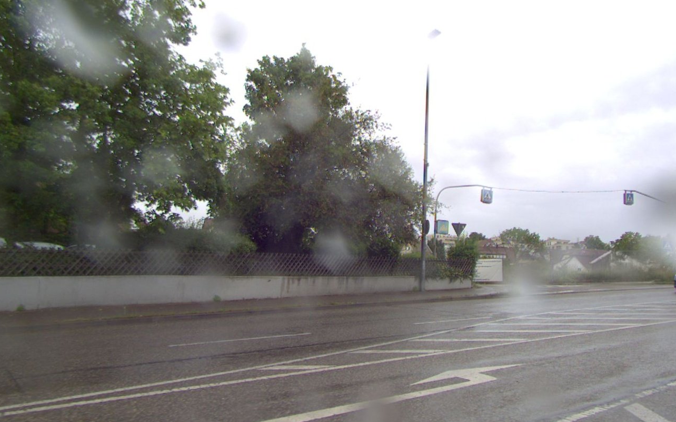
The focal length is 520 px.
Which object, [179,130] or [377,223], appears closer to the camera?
[179,130]

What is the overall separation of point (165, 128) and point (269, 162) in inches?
226

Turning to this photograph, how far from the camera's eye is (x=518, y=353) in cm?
804

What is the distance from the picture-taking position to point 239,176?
72.2ft

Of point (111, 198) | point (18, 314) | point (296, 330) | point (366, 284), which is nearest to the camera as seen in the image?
point (296, 330)

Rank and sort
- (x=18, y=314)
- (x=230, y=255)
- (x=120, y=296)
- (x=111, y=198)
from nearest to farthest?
(x=18, y=314), (x=120, y=296), (x=111, y=198), (x=230, y=255)

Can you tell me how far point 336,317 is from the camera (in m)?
12.3

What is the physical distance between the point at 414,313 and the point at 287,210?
926cm

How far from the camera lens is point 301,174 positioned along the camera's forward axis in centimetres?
2196

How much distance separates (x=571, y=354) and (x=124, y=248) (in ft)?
37.8

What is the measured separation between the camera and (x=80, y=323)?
10.9 m

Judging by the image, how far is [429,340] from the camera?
30.0 ft

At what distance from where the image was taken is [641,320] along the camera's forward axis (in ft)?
41.8

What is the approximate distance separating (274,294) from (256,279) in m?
0.79

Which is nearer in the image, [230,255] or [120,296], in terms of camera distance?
[120,296]

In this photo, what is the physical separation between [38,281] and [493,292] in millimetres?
15932

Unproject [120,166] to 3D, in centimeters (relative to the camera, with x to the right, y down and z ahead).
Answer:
(-625, -123, 1484)

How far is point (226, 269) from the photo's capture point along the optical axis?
1690cm

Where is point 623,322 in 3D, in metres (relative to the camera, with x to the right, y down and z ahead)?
(6.72, 2.53, 12.28)

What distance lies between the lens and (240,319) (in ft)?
38.8

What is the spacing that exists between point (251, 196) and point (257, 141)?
17.6 ft

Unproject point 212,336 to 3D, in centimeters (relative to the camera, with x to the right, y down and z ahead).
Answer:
(-229, 221, 928)

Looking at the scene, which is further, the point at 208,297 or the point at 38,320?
the point at 208,297
